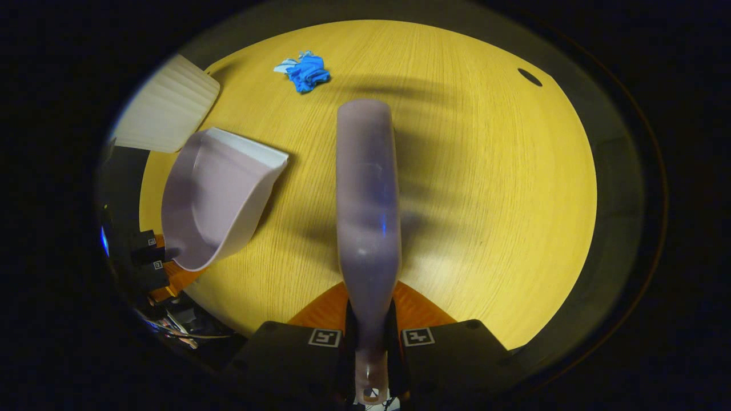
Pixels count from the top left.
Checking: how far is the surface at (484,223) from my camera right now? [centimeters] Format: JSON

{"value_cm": 14.5}

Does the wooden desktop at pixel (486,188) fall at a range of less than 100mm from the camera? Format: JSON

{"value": false}

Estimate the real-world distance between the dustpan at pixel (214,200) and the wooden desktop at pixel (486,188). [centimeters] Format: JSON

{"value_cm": 32.6}

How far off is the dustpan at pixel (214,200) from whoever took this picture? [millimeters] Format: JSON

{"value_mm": 188}

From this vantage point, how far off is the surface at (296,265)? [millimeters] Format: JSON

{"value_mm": 170}

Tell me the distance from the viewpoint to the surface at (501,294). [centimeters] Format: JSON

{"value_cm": 14.0}

